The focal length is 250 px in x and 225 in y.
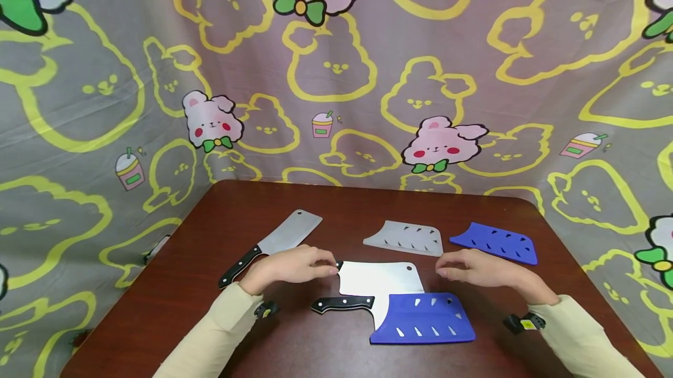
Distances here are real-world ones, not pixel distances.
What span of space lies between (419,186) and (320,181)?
311 millimetres

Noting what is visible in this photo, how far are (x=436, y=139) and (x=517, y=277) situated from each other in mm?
387

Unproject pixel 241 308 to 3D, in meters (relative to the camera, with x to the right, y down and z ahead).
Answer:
(-0.137, 0.190, 0.357)

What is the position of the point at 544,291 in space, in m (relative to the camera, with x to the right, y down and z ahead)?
(0.313, 0.171, 0.373)

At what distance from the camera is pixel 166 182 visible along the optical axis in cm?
55.7

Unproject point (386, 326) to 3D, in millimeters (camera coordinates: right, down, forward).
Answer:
(92, 286, 465)

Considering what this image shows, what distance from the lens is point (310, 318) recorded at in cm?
48.2

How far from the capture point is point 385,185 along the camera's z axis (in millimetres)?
773

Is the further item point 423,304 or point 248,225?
point 248,225

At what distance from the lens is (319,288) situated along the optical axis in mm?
529

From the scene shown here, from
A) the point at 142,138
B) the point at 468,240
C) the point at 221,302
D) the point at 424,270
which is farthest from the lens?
the point at 468,240

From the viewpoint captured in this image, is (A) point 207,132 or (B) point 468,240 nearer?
(B) point 468,240

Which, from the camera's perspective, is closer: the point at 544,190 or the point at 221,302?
the point at 221,302

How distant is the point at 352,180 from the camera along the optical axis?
78.2 centimetres

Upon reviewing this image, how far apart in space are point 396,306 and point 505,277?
0.207 m

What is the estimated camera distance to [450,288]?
527mm

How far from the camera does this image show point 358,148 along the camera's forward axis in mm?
691

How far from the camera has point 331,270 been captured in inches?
17.72

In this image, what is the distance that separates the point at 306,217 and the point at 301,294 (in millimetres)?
229

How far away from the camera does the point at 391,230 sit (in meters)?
0.648

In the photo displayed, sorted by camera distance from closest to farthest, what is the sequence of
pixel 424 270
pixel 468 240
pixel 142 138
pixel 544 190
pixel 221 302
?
1. pixel 221 302
2. pixel 142 138
3. pixel 424 270
4. pixel 468 240
5. pixel 544 190

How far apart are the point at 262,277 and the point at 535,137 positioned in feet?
2.160

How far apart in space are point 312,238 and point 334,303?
18.9 cm
